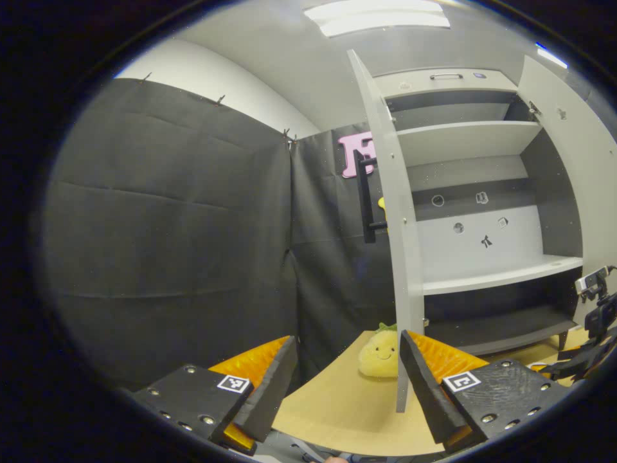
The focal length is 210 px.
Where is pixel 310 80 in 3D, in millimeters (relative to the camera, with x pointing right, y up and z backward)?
(-70, 1849, -1653)

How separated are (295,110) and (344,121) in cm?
68.6

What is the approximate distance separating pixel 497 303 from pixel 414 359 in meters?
0.66

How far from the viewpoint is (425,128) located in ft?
1.39

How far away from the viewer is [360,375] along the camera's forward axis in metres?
0.52

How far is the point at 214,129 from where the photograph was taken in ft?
2.99

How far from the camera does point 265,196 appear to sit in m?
1.09

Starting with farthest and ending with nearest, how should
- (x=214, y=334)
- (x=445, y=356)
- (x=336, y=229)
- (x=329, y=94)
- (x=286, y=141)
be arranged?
(x=329, y=94) → (x=286, y=141) → (x=336, y=229) → (x=214, y=334) → (x=445, y=356)

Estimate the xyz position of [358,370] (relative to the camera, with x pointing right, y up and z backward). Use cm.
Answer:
(15.4, -56.2, -56.0)

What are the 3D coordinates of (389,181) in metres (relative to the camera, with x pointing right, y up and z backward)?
(0.091, 0.067, -0.216)

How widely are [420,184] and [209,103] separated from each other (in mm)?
1238

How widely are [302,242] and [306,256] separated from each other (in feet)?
0.30

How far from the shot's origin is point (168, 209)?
68.4 centimetres

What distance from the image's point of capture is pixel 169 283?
0.63 meters

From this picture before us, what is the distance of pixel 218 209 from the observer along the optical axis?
87.3 centimetres

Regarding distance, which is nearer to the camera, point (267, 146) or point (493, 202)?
point (493, 202)

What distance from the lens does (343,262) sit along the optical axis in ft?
3.19

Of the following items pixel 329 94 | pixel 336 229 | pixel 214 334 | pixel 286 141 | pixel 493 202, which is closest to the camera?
pixel 493 202

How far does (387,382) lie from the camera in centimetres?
42.9

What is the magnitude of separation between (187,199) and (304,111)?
2.22 metres

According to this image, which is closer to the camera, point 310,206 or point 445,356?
point 445,356

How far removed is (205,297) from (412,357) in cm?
83.2

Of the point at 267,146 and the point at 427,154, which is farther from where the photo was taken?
the point at 267,146
